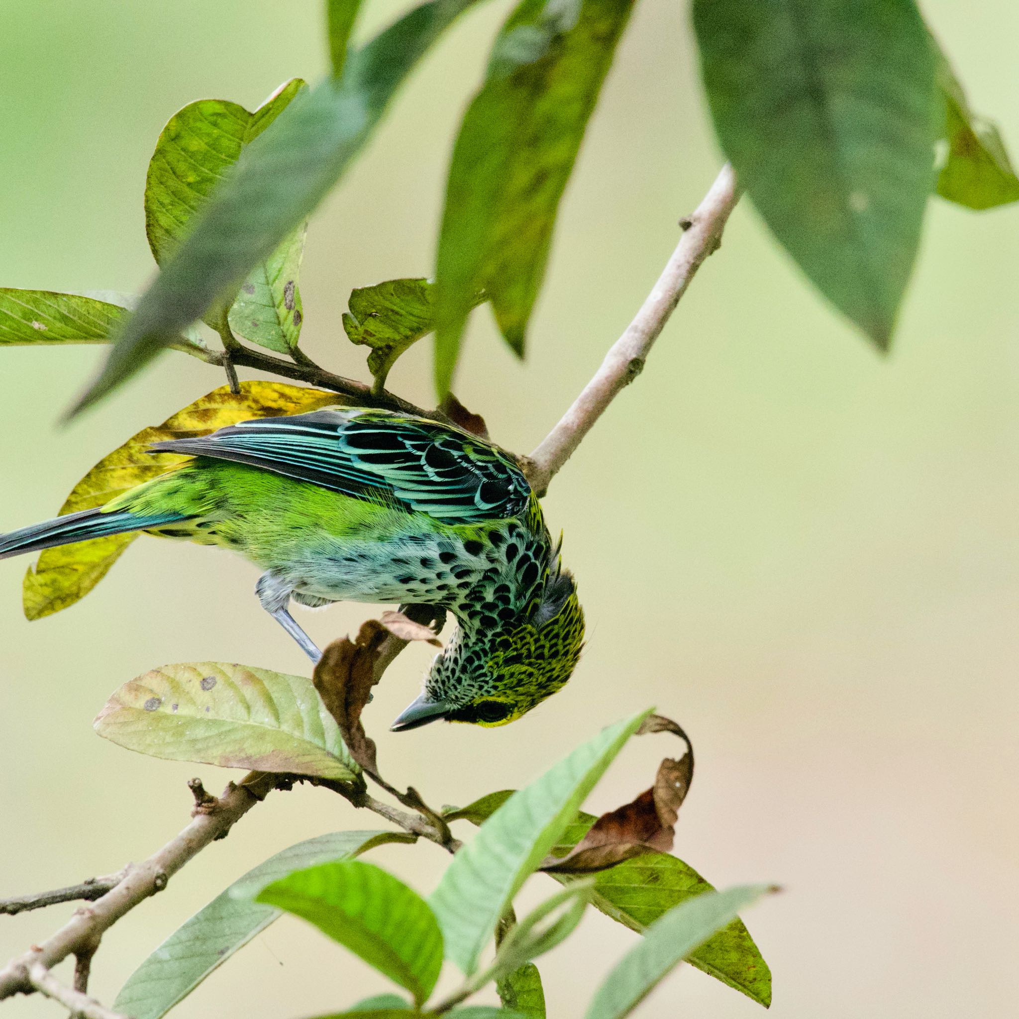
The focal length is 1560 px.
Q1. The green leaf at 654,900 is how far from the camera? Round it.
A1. 25 centimetres

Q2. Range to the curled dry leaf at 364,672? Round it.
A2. 25 centimetres

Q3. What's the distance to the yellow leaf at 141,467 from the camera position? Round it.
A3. 33 centimetres

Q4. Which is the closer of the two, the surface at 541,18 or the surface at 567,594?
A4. the surface at 541,18

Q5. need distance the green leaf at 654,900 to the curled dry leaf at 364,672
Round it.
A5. 6 centimetres

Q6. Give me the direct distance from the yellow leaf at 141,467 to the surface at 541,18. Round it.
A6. 17 centimetres

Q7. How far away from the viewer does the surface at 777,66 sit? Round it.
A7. 18 centimetres

